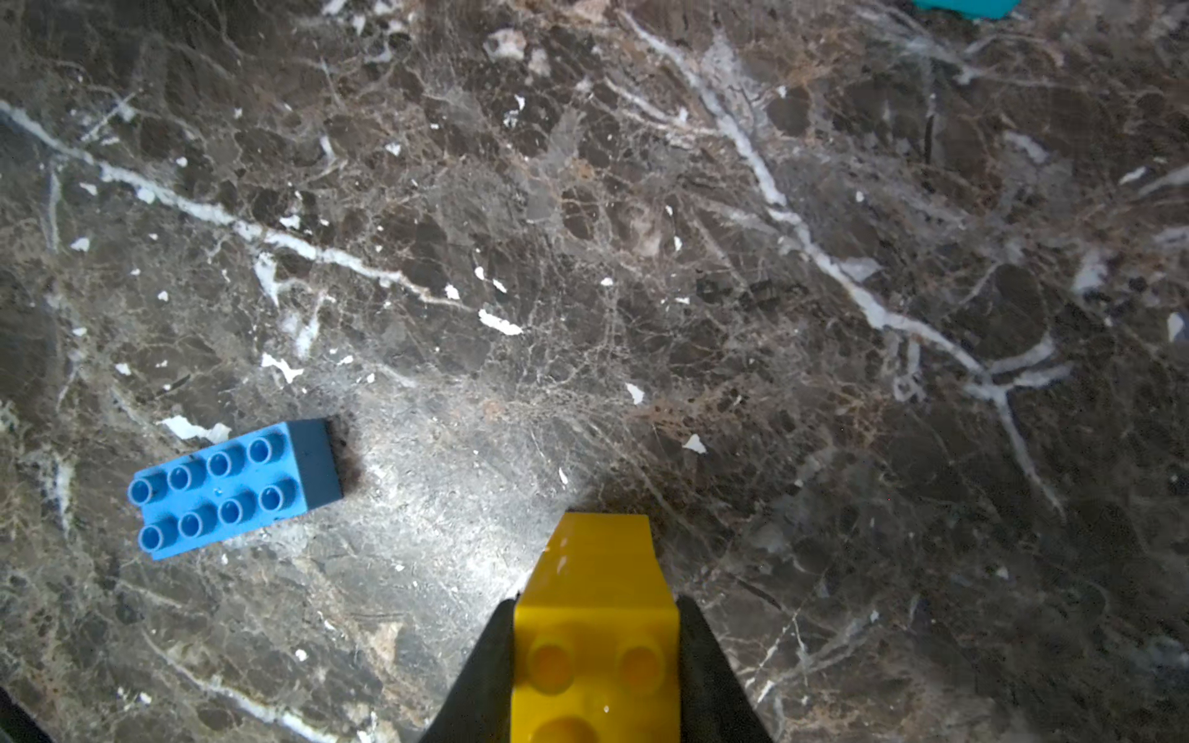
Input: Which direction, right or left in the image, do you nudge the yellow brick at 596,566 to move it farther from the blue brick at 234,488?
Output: right
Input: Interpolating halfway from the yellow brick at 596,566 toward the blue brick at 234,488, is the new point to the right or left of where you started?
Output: left
